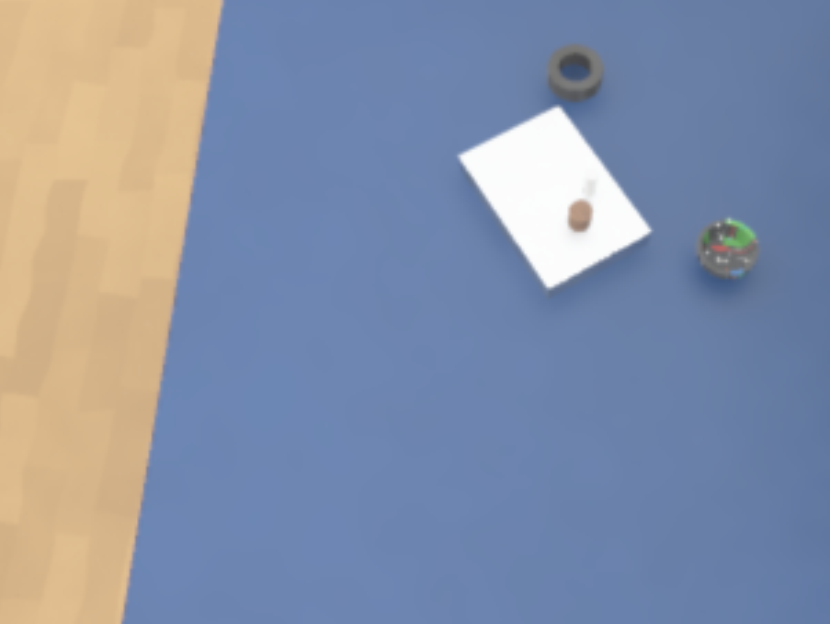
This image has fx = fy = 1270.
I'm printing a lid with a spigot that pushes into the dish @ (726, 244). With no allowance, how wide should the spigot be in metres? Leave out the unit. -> 0.046
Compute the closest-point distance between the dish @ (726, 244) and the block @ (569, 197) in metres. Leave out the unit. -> 0.040
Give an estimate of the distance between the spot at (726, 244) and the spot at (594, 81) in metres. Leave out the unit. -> 0.195
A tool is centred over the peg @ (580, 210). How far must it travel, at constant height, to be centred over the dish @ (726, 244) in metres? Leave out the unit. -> 0.129
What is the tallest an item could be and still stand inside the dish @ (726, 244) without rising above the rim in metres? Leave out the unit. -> 0.016
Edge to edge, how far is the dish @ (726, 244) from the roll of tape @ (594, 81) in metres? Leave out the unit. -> 0.172
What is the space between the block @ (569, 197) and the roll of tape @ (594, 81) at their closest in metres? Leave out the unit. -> 0.023
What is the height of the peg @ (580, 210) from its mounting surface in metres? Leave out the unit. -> 0.019
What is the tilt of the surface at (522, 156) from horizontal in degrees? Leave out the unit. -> 0
